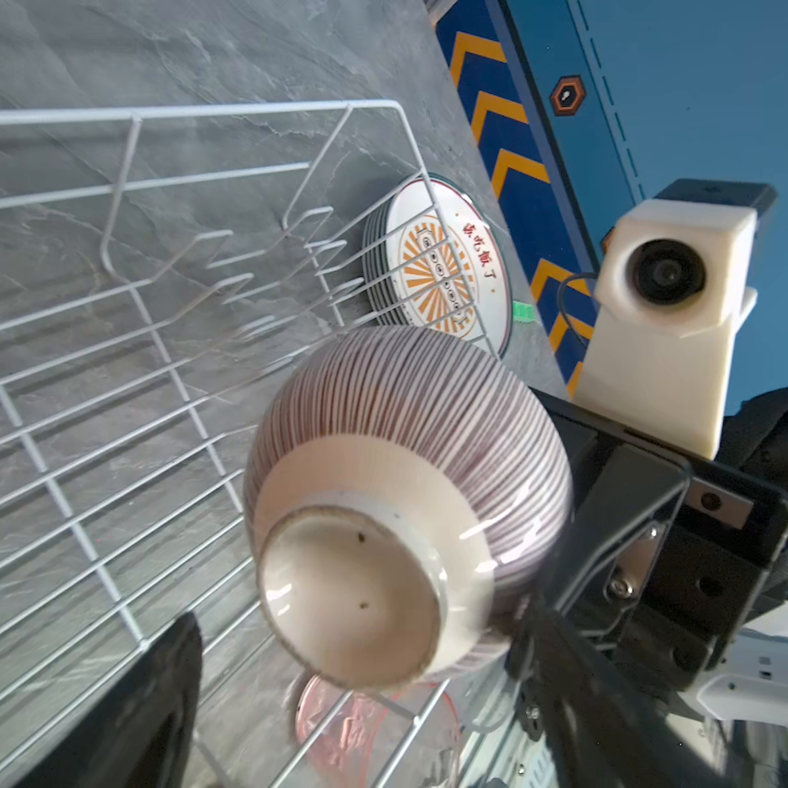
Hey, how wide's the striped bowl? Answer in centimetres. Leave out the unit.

8.2

